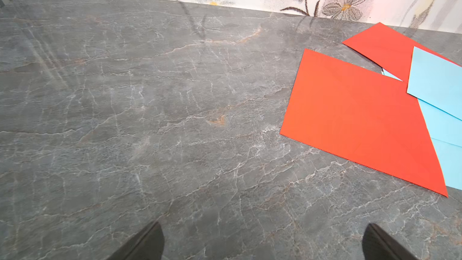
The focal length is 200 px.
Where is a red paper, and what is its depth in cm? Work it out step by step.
Location: (353, 113)
Edge pixels: (292, 90), (431, 141)
Size in pixels = sqrt((431 - 292)^2 + (141 - 90)^2) = 148 px
Actual size ≈ 18.7 cm
Depth = focal length * actual size / size in pixels = 200 * 18.7 / 148 = 25.3 cm
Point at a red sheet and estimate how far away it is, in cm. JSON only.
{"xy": [379, 43], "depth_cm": 41.5}
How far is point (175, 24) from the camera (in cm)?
33.1
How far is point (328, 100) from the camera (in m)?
0.278
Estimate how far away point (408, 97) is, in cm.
31.3
